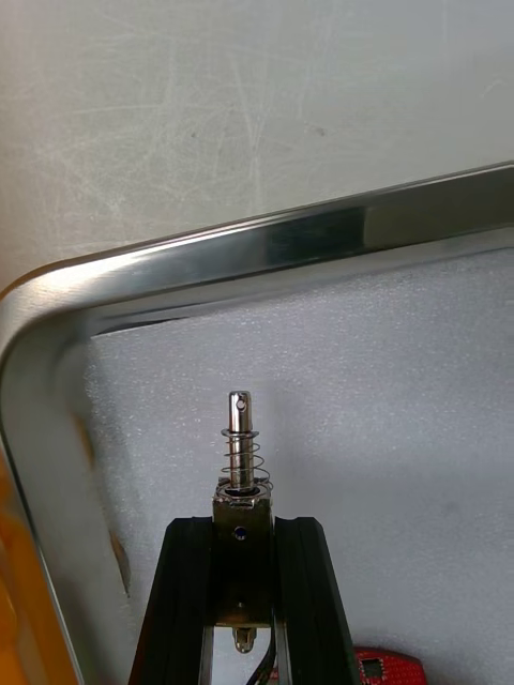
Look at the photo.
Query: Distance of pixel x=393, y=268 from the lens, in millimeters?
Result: approx. 113 mm
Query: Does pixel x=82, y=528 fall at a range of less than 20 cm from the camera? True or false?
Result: true
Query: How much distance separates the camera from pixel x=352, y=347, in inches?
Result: approx. 4.7 in
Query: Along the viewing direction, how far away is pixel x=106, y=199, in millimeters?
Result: approx. 124 mm
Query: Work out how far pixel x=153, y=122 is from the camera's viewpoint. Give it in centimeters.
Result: approx. 11.8 cm
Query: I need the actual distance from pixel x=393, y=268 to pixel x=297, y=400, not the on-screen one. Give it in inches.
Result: approx. 1.8 in
